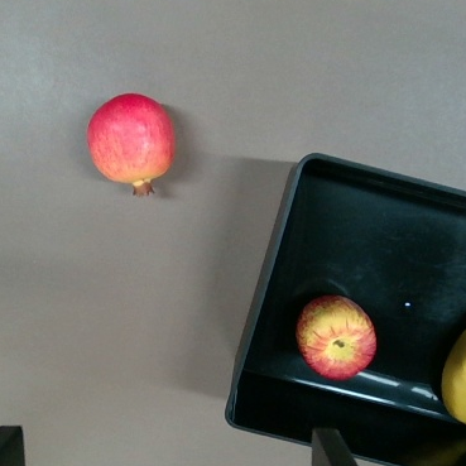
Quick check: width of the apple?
Approx. 0.077 m.
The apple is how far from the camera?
Approx. 0.436 m.
